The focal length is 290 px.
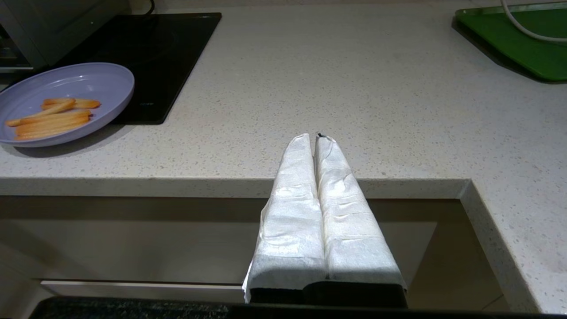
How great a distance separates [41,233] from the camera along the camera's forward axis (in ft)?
1.476

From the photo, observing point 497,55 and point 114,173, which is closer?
point 114,173

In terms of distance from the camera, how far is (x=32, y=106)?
42.9 cm

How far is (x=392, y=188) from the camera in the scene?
1.166 ft

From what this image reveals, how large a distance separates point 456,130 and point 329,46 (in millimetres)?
302

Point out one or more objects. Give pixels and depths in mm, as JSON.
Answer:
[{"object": "plate", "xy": [67, 102], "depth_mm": 425}]

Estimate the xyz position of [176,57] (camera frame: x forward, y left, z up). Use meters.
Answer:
(0.550, 0.212, 0.197)

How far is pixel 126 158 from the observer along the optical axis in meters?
0.372

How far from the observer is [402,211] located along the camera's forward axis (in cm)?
38.3

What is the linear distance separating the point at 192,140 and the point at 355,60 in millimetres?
339

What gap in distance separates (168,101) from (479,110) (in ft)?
1.600

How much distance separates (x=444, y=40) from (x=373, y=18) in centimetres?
17.2

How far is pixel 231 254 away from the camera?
47.3 centimetres

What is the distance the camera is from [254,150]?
0.379 metres

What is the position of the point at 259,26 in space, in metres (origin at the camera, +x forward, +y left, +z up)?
(0.649, 0.059, 0.304)

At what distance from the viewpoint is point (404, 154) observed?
1.216ft
